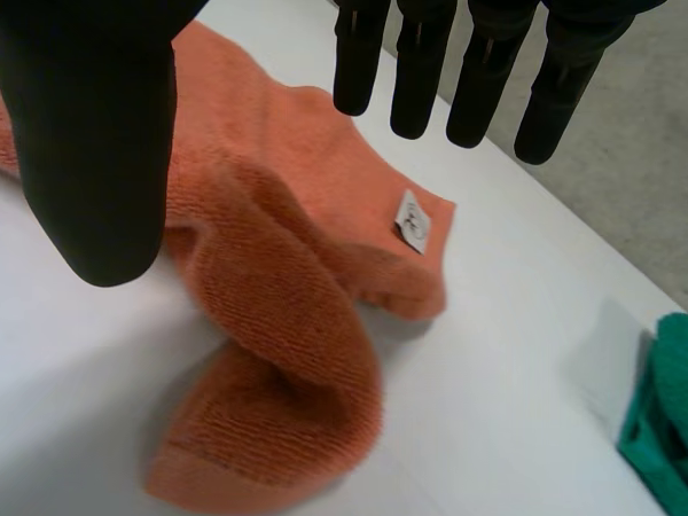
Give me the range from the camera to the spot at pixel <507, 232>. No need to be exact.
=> 17 in.
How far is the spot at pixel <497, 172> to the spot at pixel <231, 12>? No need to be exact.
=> 14 in.
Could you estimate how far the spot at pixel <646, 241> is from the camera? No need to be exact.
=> 23 in.
